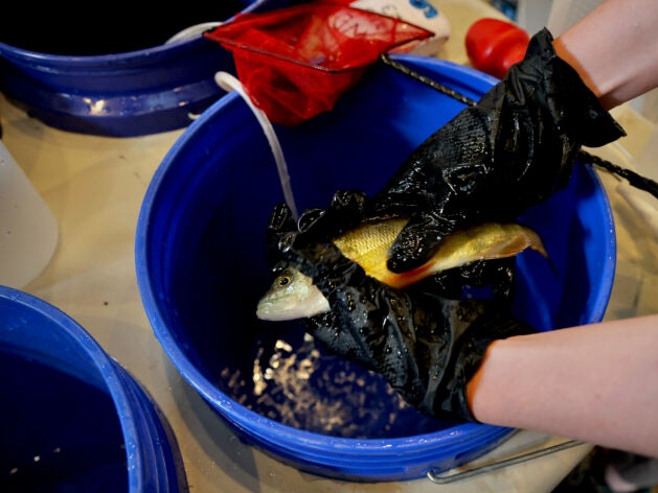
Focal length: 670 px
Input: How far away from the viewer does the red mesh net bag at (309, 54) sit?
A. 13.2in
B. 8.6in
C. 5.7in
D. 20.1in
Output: D
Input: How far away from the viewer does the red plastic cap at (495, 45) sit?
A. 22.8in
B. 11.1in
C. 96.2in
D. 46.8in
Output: A
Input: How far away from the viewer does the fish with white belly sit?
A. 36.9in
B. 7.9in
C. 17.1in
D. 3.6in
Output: C
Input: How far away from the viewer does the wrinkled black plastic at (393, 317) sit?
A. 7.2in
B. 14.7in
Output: B
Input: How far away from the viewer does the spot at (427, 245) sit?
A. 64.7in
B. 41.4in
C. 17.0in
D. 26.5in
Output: C
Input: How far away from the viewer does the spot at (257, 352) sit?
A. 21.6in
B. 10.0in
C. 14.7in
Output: A
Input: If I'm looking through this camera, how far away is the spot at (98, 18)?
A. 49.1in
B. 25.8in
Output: B
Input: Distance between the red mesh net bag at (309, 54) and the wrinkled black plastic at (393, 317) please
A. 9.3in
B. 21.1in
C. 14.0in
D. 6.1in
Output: A
